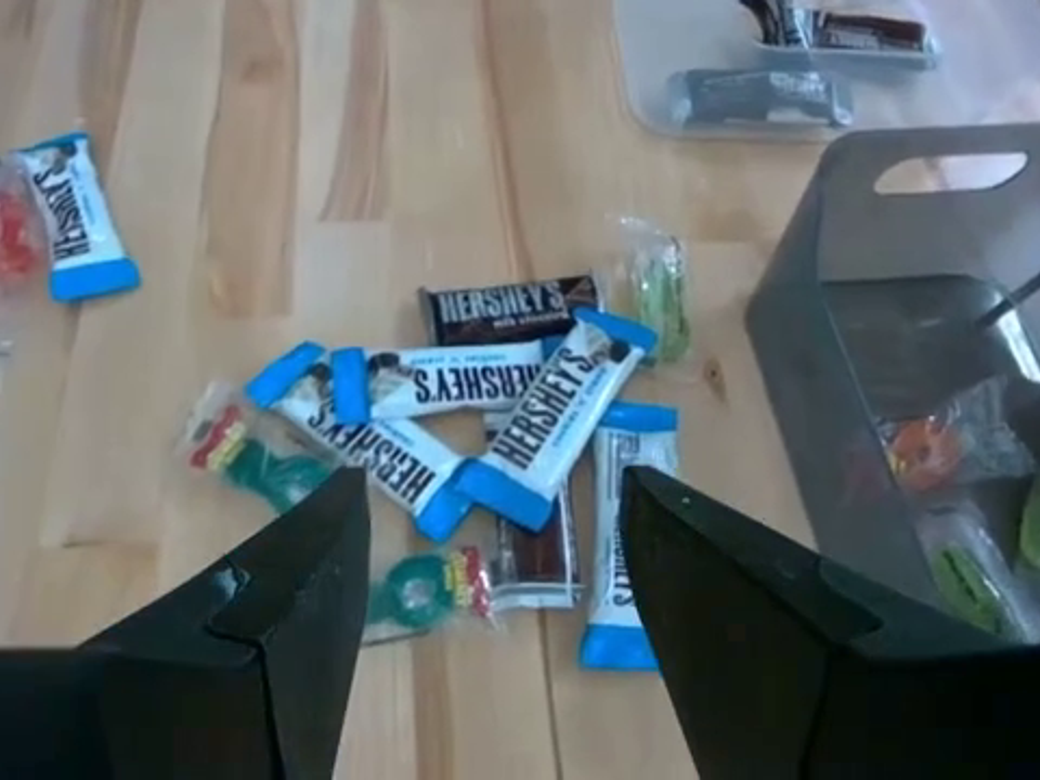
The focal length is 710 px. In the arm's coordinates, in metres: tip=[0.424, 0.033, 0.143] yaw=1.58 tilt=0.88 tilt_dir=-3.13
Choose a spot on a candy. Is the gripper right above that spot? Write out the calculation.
Candy: pixel (510, 477)
Where the gripper would land: (478, 655)
Gap right in the picture: about 0.012 m
Gap up in the picture: about 0.056 m
Picture right, in the arm's axes = (cos(yaw), sin(yaw)) = (cos(1.58), sin(1.58)) = (-0.009, 1.000)
Picture up, in the arm's axes = (-sin(yaw), cos(yaw)) = (-1.000, -0.009)
Move = gap right * picture right + gap up * picture up = 0.012 * (-0.009, 1.000) + 0.056 * (-1.000, -0.009) = (-0.056, 0.011) m
Target = tip + move = (0.424, 0.033) + (-0.056, 0.011) = (0.368, 0.044) m
Length of the move = sqrt((-0.056)^2 + 0.011^2) = 0.057 m
Lined up (within 0.02 m)? 0.057 >= 0.02, so no
